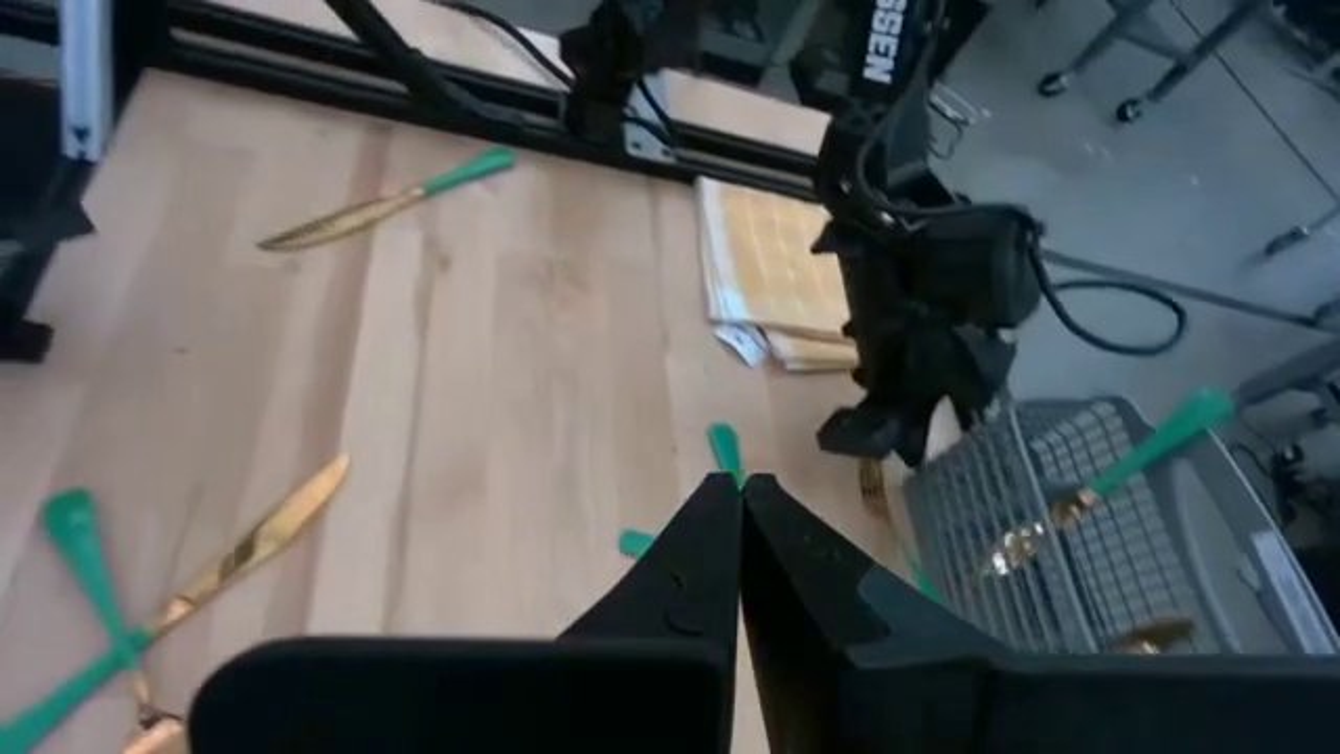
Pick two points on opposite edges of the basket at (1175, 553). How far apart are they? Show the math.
Real span ≈ 17.1 cm
Edge pixels: (1122, 401), (1122, 635)
Span in pixels = 635 − 401 = 234 px
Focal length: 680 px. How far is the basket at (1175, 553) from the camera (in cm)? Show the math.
Depth = focal length × real span / span in pixels = 680 × 17.1 / 234 = 49.7 cm
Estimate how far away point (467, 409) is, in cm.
48.4
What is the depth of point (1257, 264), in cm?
311.0
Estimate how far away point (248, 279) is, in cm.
47.5
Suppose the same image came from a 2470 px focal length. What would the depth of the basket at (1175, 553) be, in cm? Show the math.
Depth = focal length × real span / span in pixels = 2470 × 17.1 / 234 = 180.5 cm
